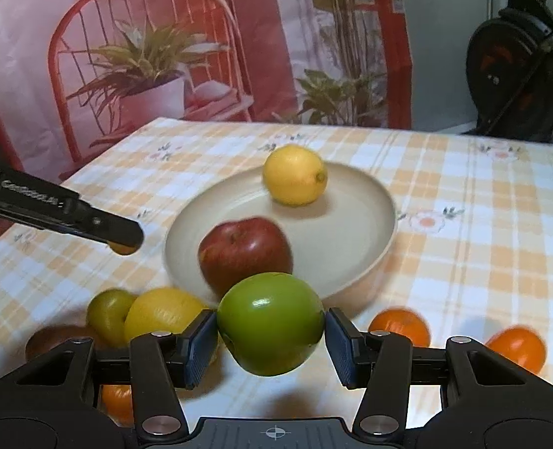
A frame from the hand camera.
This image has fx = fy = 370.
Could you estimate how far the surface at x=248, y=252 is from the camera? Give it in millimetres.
about 227 millimetres
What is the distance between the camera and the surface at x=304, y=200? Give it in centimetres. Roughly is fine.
about 33 centimetres
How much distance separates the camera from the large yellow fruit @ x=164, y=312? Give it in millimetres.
about 209 millimetres
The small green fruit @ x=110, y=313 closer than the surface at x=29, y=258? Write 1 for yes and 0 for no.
1
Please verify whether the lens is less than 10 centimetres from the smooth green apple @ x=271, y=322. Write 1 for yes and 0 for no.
0
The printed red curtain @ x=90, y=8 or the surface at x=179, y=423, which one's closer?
the surface at x=179, y=423
